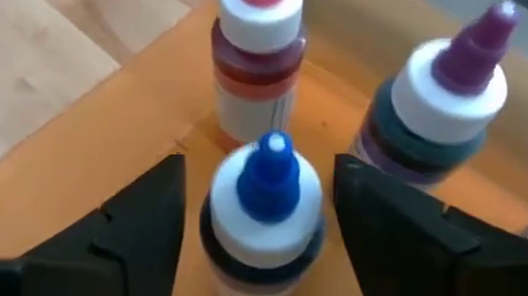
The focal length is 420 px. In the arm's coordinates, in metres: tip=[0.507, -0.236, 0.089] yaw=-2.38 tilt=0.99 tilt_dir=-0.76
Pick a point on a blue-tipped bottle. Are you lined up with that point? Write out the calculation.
Blue-tipped bottle: pixel (265, 203)
Spot straight below the gripper: (263, 168)
Gap right in the image ~ 0.000 m
Gap up in the image ~ -0.013 m
Image right, in the arm's axes = (cos(yaw), sin(yaw)) = (cos(-2.38), sin(-2.38)) = (-0.724, -0.690)
Image up, in the arm's axes = (-sin(yaw), cos(yaw)) = (0.690, -0.724)
Move = gap right * image right + gap up * image up = 0.000 * (-0.724, -0.690) + (-0.013) * (0.690, -0.724) = (-0.009, 0.009) m
New position = tip + move = (0.507, -0.236) + (-0.009, 0.009) = (0.498, -0.227) m
Distance to move = sqrt((-0.009)**2 + 0.009**2) = 0.013 m
Lined up (within 0.02 m)? 0.013 < 0.02, so yes
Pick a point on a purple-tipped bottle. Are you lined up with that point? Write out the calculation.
Purple-tipped bottle: pixel (444, 111)
Spot straight below the gripper: (263, 168)
Gap right in the image ~ 0.050 m
Gap up in the image ~ 0.013 m
Image right, in the arm's axes = (cos(yaw), sin(yaw)) = (cos(-2.38), sin(-2.38)) = (-0.724, -0.690)
Image up, in the arm's axes = (-sin(yaw), cos(yaw)) = (0.690, -0.724)
Move = gap right * image right + gap up * image up = 0.050 * (-0.724, -0.690) + 0.013 * (0.690, -0.724) = (-0.027, -0.044) m
New position = tip + move = (0.507, -0.236) + (-0.027, -0.044) = (0.480, -0.280) m
Distance to move = sqrt((-0.027)**2 + (-0.044)**2) = 0.052 m
Lined up (within 0.02 m)? 0.052 >= 0.02, so no
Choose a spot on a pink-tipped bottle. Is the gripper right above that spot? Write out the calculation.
Pink-tipped bottle: pixel (259, 34)
Spot straight below the gripper: (263, 168)
Gap right in the image ~ 0.001 m
Gap up in the image ~ 0.043 m
Image right, in the arm's axes = (cos(yaw), sin(yaw)) = (cos(-2.38), sin(-2.38)) = (-0.724, -0.690)
Image up, in the arm's axes = (-sin(yaw), cos(yaw)) = (0.690, -0.724)
Move = gap right * image right + gap up * image up = 0.001 * (-0.724, -0.690) + 0.043 * (0.690, -0.724) = (0.029, -0.032) m
New position = tip + move = (0.507, -0.236) + (0.029, -0.032) = (0.536, -0.268) m
Distance to move = sqrt(0.029**2 + (-0.032)**2) = 0.043 m
Lined up (within 0.02 m)? 0.043 >= 0.02, so no
